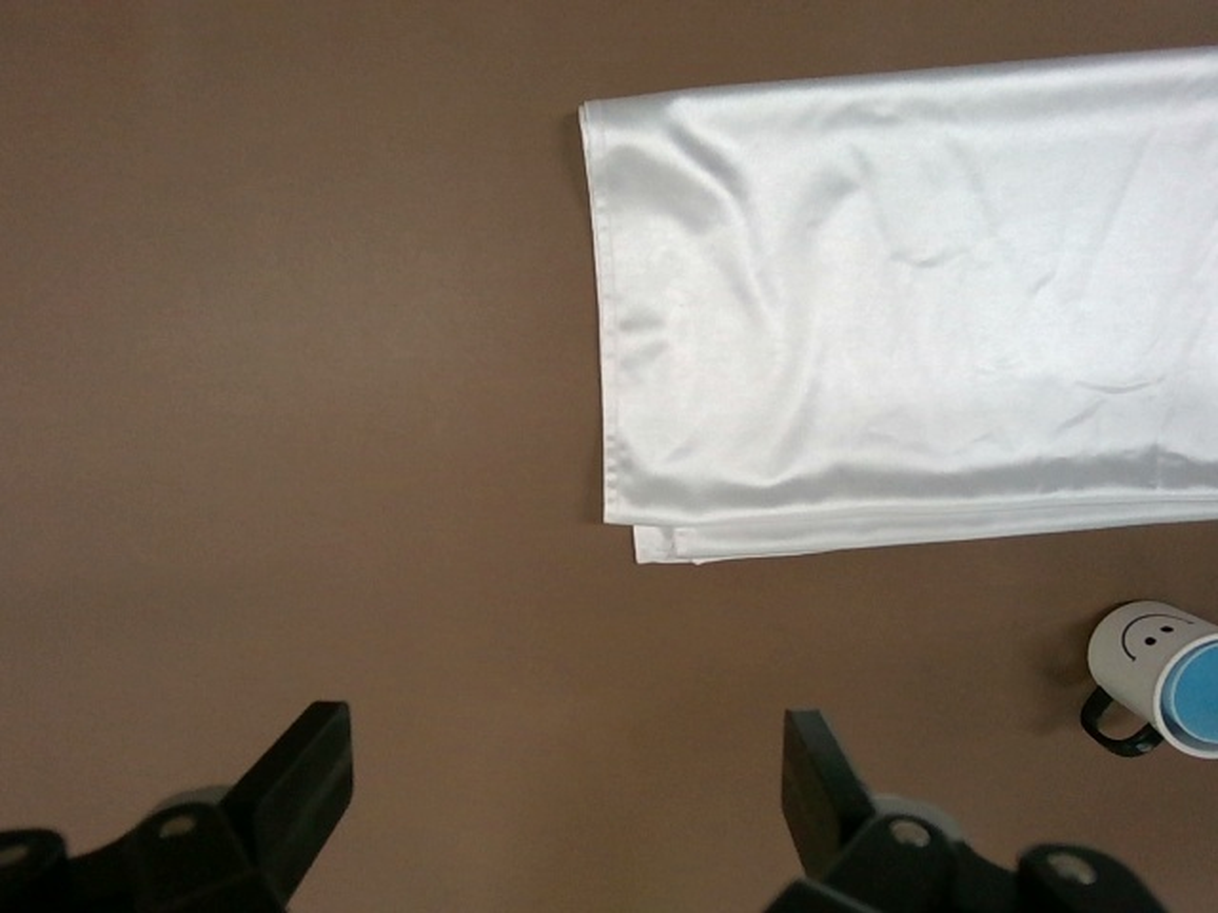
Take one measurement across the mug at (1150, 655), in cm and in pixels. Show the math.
True span ≈ 11.3 cm
Endpoints: (1149, 750), (1152, 602)
Apparent span = √((1152 - 1149)² + (750 - 602)²) = 148 px
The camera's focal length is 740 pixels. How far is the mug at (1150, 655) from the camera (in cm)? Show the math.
Distance from the camera = focal length × true span / apparent span = 740 × 11.3 / 148 = 56.5 cm
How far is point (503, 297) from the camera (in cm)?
56.3
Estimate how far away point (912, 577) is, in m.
0.595
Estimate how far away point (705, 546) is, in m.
0.585
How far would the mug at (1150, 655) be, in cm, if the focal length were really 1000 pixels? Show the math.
Distance from the camera = focal length × true span / apparent span = 1000 × 11.3 / 148 = 76.4 cm
